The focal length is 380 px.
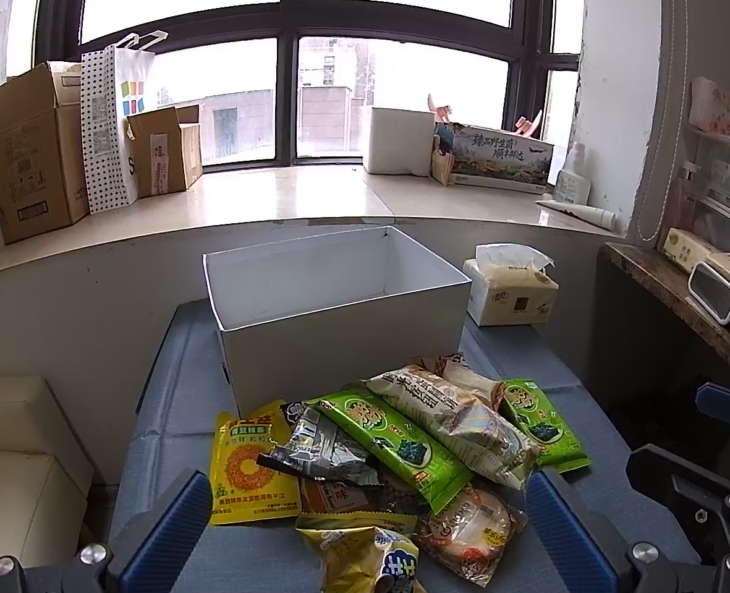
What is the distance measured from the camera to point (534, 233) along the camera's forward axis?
2.239ft

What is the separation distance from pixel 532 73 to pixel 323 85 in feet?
2.15

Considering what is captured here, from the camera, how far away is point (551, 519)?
0.08 meters

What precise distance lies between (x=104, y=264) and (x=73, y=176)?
313mm

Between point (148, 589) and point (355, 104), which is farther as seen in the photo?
point (355, 104)

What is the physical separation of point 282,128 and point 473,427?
3.273 feet

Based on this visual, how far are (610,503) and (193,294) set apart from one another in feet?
2.23

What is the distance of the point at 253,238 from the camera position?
23.41 inches

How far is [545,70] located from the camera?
3.156 feet

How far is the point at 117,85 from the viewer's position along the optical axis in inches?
24.52

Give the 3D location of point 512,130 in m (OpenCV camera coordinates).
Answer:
(0.477, -0.570, 1.114)

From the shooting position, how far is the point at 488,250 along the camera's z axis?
0.55 m

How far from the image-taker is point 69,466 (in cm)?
63.6

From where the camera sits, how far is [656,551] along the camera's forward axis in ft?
0.17

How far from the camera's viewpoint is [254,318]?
21.91 inches

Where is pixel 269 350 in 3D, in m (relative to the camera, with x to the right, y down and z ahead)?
(-0.093, 0.051, 0.358)

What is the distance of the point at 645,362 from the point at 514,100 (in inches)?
36.83

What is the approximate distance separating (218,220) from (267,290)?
162mm

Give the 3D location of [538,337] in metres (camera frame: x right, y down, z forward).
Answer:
(0.278, 0.058, 0.565)

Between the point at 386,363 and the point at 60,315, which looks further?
the point at 60,315

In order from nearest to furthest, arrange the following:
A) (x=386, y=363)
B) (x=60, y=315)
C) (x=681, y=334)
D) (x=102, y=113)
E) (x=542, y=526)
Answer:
1. (x=542, y=526)
2. (x=386, y=363)
3. (x=60, y=315)
4. (x=102, y=113)
5. (x=681, y=334)

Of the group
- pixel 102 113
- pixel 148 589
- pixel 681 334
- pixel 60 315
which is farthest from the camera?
pixel 681 334
